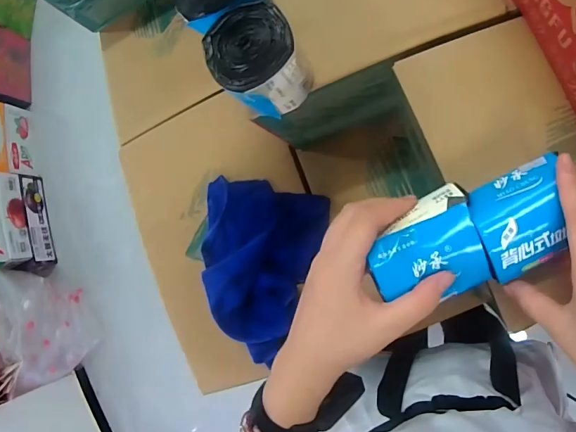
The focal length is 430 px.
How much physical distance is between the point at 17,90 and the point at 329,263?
208.9 centimetres

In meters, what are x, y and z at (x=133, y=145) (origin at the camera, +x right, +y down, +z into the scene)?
(-0.239, -0.101, 0.625)

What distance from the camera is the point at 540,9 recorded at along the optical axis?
11.09 inches

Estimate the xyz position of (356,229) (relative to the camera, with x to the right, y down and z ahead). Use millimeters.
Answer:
(47, 9, 299)

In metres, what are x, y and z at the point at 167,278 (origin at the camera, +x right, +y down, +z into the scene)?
(-0.175, 0.088, 0.600)

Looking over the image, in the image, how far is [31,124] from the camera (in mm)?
1852

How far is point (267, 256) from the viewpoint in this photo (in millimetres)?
509

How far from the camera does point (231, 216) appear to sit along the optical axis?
0.535m

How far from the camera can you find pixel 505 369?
1.394 feet

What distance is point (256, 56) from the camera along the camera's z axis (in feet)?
0.989

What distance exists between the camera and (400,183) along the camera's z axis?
1.691 ft

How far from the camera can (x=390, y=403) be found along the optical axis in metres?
0.431

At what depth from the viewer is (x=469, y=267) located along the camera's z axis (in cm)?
28.3

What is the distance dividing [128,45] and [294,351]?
1.844 feet
